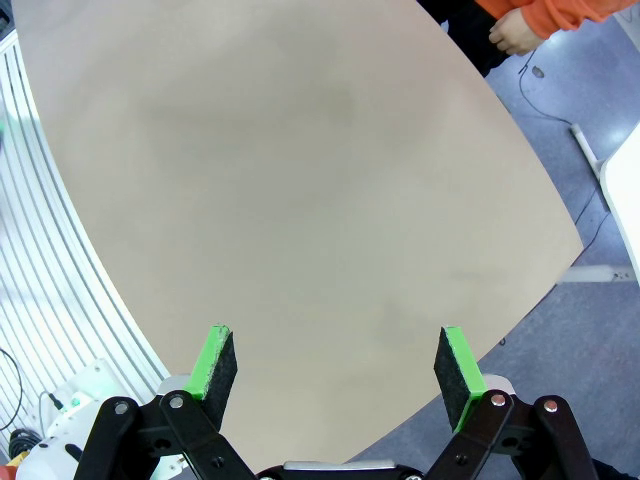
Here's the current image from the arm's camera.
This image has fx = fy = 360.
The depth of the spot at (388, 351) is 43.3 centimeters.
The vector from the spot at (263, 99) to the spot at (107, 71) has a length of 24.5 centimeters.
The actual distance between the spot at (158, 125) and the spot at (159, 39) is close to 14.6 centimeters.
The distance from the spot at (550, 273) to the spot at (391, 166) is 29.2 centimeters.
